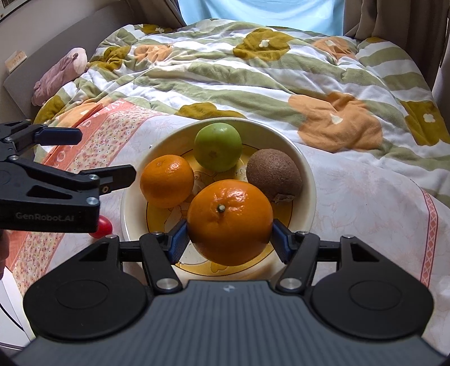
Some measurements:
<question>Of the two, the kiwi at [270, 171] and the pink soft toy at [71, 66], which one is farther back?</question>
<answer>the pink soft toy</answer>
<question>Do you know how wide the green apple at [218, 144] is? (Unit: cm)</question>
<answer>5.2 cm</answer>
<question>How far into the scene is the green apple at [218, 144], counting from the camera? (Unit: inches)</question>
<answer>8.5 in</answer>
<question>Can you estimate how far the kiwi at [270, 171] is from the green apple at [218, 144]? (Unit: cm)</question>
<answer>6.3 cm</answer>
